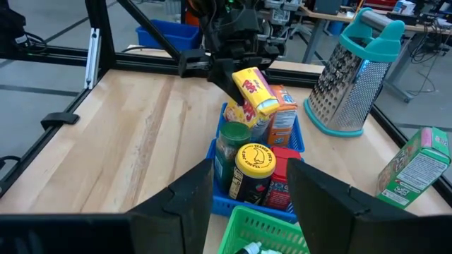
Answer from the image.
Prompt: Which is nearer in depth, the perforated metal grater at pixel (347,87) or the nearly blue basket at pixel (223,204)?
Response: The nearly blue basket.

